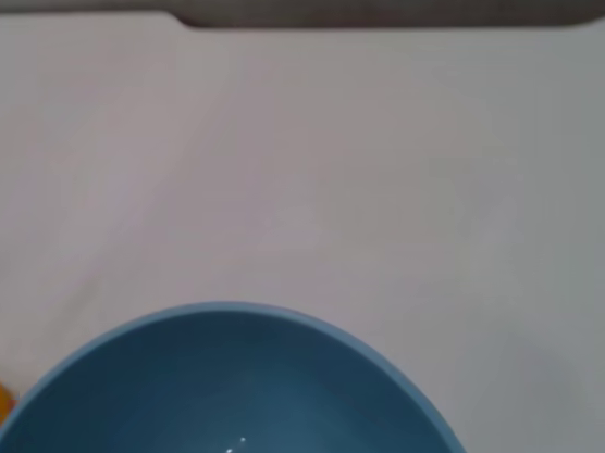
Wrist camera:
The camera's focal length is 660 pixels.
**Question:** From where this photo was taken, how far away is pixel (x=213, y=35) in m?
**Answer:** approx. 0.527 meters

**Question:** With pixel (x=583, y=54) as zero, what's the depth of pixel (x=120, y=89) in m?
**Answer:** approx. 0.097 meters

**Question:** Camera distance of pixel (x=490, y=234) in m?
**Answer:** approx. 0.364 meters

**Question:** What depth would a depth sensor at the camera report for pixel (x=251, y=264) in m?
**Answer:** approx. 0.394 meters

**Question:** Looking at this photo, what's the depth of pixel (x=407, y=342) in m?
**Answer:** approx. 0.339 meters

**Question:** So how far away from us is pixel (x=527, y=168) in this picture in m?
**Answer:** approx. 0.383 meters

**Question:** need distance pixel (x=407, y=342) to pixel (x=213, y=35)
In m, please.
**Answer:** approx. 0.309 meters

